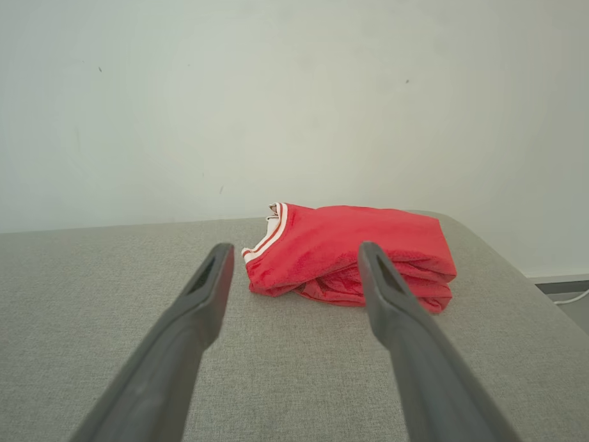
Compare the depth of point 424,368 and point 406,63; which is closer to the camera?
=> Point 424,368.
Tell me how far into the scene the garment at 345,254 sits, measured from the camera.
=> 11.5 in.
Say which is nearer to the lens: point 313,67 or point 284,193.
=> Point 313,67.
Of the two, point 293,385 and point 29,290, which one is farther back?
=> Point 29,290.
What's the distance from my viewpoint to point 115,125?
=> 23.5 in.
